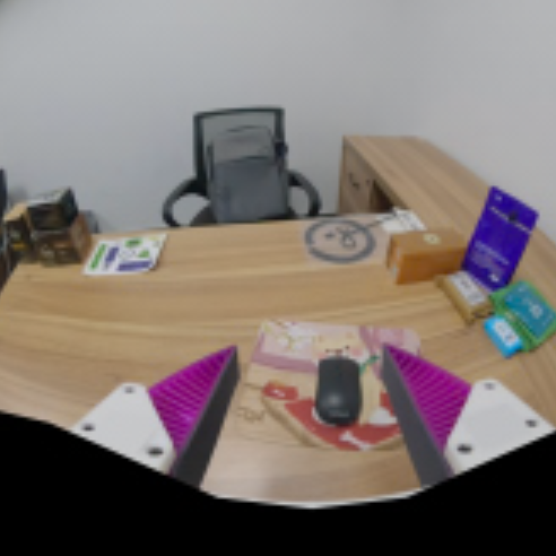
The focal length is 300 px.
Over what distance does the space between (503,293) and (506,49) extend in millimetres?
921

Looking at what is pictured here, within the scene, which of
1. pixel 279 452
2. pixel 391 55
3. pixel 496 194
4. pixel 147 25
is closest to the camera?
pixel 279 452

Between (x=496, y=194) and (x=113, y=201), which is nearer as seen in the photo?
(x=496, y=194)

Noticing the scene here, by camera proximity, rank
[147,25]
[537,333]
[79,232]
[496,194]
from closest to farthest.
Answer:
[537,333] → [496,194] → [79,232] → [147,25]

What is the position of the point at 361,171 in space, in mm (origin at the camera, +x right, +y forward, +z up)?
(336, 1124, 433)

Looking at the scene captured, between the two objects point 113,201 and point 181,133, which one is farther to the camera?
point 113,201

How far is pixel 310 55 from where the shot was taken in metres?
1.289

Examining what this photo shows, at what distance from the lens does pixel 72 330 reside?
46.0 centimetres

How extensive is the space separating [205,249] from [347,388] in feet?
1.398

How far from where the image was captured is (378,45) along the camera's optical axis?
1236 millimetres

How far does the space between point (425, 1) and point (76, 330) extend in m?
1.920

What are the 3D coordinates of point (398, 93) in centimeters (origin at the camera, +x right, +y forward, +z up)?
(71.1, 143.3, 110.7)

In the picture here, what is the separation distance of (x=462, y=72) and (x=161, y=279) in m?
1.371

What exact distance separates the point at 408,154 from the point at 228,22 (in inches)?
46.98

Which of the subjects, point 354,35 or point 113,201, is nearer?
point 354,35

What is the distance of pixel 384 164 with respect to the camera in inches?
39.63

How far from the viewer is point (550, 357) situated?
359mm

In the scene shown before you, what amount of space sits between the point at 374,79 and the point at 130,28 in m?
1.509

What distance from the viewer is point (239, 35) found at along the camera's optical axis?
3.886 feet

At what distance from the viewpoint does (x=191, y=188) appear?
1253mm

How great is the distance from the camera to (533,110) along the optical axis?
565mm

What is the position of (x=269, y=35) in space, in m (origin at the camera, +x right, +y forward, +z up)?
(-0.089, 1.197, 1.279)

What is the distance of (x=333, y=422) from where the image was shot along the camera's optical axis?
13.36 inches
